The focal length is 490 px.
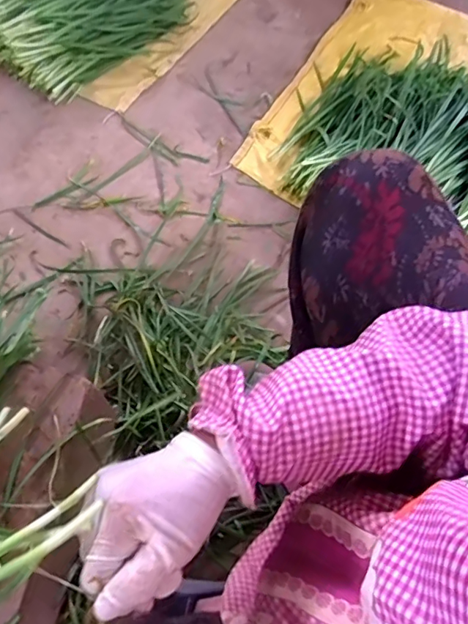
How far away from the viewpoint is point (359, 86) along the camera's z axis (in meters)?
0.92

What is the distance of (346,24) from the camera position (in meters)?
1.04

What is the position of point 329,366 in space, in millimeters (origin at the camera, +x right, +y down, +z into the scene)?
(63, 39, 349)

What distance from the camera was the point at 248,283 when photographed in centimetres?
81.7

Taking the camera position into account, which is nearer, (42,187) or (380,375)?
(380,375)

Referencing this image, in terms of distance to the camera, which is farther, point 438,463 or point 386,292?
point 386,292

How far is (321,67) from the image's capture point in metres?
0.99

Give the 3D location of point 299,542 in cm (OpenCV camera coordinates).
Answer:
(4.6, 17.2, 36.7)

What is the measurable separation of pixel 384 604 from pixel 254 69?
98.0cm

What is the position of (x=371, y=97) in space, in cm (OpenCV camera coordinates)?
(22.9, -36.6, 89.4)

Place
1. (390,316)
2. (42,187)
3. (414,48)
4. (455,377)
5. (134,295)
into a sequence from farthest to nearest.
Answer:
(414,48) > (42,187) > (134,295) > (390,316) > (455,377)

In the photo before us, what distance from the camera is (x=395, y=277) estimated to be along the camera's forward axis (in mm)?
428

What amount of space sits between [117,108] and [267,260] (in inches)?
16.70

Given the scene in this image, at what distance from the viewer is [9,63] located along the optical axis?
0.89m

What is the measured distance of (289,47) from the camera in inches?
39.80

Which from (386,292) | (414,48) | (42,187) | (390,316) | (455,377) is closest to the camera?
(455,377)

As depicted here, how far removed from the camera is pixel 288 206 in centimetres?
88.2

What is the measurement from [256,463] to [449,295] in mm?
227

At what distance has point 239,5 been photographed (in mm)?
1048

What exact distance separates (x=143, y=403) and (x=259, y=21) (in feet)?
2.69

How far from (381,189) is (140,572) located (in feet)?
1.13

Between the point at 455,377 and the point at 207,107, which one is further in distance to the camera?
the point at 207,107

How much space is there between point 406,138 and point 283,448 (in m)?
0.70
